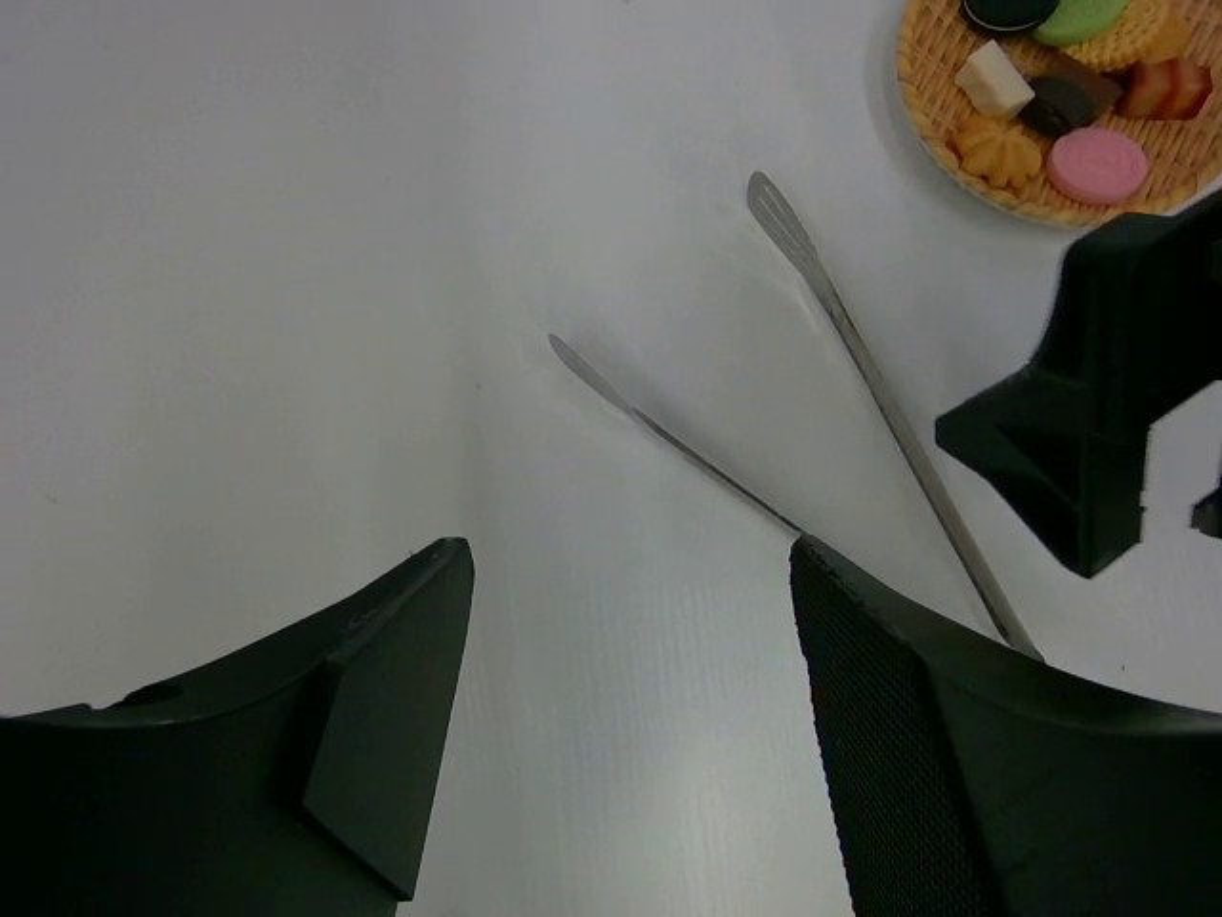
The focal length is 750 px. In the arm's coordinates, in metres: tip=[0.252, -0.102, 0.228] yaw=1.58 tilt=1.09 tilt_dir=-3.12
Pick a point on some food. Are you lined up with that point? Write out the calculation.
Food: pixel (990, 81)
Going straight down, the gripper lands at: (642, 597)
Error right in the picture ≈ 0.170 m
Error up in the picture ≈ 0.244 m
Picture right, in the arm's axes = (cos(yaw), sin(yaw)) = (cos(1.58), sin(1.58)) = (-0.009, 1.000)
Picture up, in the arm's axes = (-sin(yaw), cos(yaw)) = (-1.000, -0.009)
Move = error right × picture right + error up × picture up = 0.170 × (-0.009, 1.000) + 0.244 × (-1.000, -0.009) = (-0.246, 0.168) m
Target = tip + move = (0.252, -0.102) + (-0.246, 0.168) = (0.006, 0.066) m
Distance to move = √((-0.246)² + 0.168²) = 0.298 m
Lined up (within 0.02 m)? 0.298 ≥ 0.02, so no
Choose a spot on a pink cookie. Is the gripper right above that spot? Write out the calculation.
Pink cookie: pixel (1096, 167)
Going straight down, the gripper lands at: (642, 597)
Error right in the picture ≈ 0.222 m
Error up in the picture ≈ 0.204 m
Picture right, in the arm's axes = (cos(yaw), sin(yaw)) = (cos(1.58), sin(1.58)) = (-0.009, 1.000)
Picture up, in the arm's axes = (-sin(yaw), cos(yaw)) = (-1.000, -0.009)
Move = error right × picture right + error up × picture up = 0.222 × (-0.009, 1.000) + 0.204 × (-1.000, -0.009) = (-0.206, 0.220) m
Target = tip + move = (0.252, -0.102) + (-0.206, 0.220) = (0.046, 0.118) m
Distance to move = √((-0.206)² + 0.220²) = 0.301 m
Lined up (within 0.02 m)? 0.301 ≥ 0.02, so no
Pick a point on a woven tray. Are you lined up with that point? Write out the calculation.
Woven tray: pixel (936, 37)
Going straight down, the gripper lands at: (642, 597)
Error right in the picture ≈ 0.153 m
Error up in the picture ≈ 0.282 m
Picture right, in the arm's axes = (cos(yaw), sin(yaw)) = (cos(1.58), sin(1.58)) = (-0.009, 1.000)
Picture up, in the arm's axes = (-sin(yaw), cos(yaw)) = (-1.000, -0.009)
Move = error right × picture right + error up × picture up = 0.153 × (-0.009, 1.000) + 0.282 × (-1.000, -0.009) = (-0.283, 0.150) m
Target = tip + move = (0.252, -0.102) + (-0.283, 0.150) = (-0.031, 0.048) m
Distance to move = √((-0.283)² + 0.150²) = 0.320 m
Lined up (within 0.02 m)? 0.320 ≥ 0.02, so no
